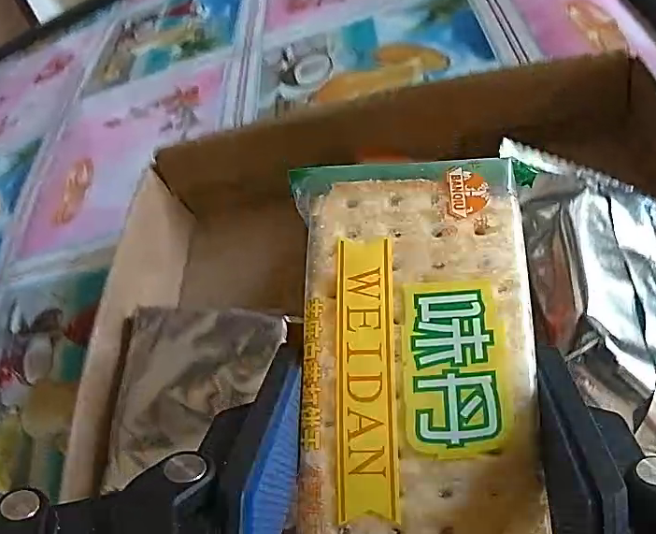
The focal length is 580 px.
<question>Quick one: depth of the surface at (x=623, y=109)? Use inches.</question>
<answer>Roughly 7.7 inches.</answer>
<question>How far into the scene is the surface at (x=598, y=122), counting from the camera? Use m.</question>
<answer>0.202 metres, roughly.</answer>
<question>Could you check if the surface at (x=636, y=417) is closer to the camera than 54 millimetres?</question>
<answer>No.</answer>
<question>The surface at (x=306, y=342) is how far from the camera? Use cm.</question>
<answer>The surface at (x=306, y=342) sits about 11.5 centimetres away.</answer>
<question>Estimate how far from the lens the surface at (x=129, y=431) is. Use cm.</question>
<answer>The camera is 16.7 centimetres from the surface at (x=129, y=431).</answer>
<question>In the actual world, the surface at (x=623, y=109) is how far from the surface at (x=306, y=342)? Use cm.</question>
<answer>Estimated: 16.2 centimetres.</answer>
